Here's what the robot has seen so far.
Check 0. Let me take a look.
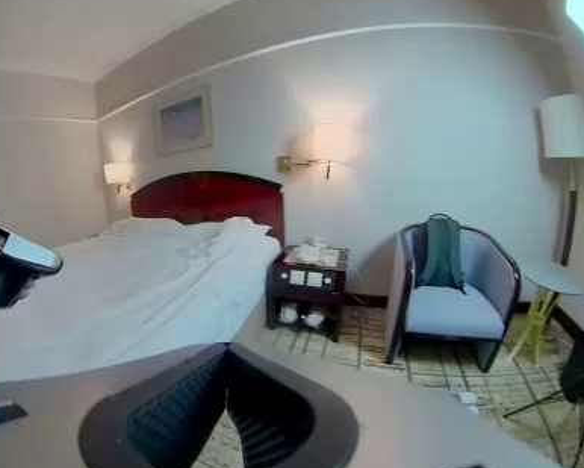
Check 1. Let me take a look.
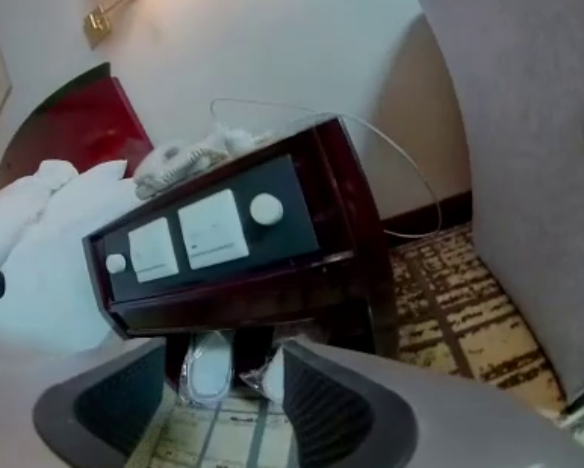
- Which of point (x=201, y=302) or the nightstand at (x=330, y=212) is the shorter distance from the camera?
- The nightstand at (x=330, y=212).
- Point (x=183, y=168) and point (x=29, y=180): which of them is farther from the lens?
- Point (x=29, y=180).
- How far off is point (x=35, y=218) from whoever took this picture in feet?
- 0.9 ft.
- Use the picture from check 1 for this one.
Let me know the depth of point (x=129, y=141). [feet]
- 2.1 ft.
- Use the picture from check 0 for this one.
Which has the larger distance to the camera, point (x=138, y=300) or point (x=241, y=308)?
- Point (x=241, y=308).
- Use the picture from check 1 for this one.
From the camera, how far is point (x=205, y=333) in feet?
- 1.5 ft.
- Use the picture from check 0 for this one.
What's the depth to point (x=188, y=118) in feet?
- 6.5 ft.
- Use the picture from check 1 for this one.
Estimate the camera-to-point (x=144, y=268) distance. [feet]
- 1.0 ft.
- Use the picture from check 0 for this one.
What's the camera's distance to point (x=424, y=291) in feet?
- 4.7 ft.
